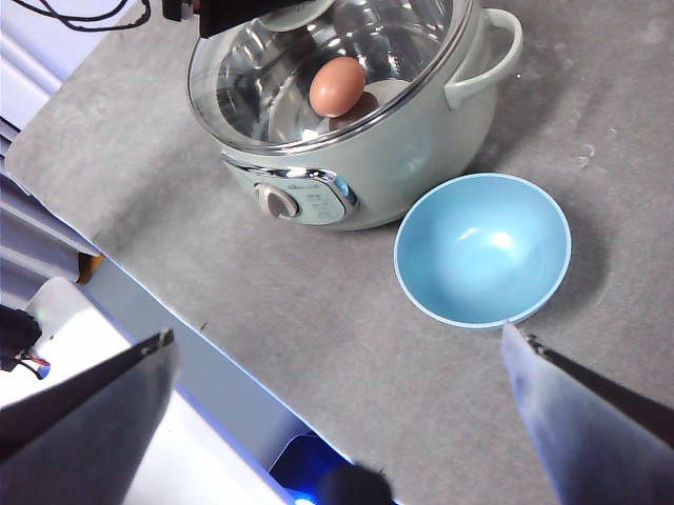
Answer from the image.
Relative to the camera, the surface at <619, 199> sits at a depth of 37.1 cm.
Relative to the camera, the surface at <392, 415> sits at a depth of 36.5 cm.
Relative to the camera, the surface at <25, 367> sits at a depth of 53.8 cm.
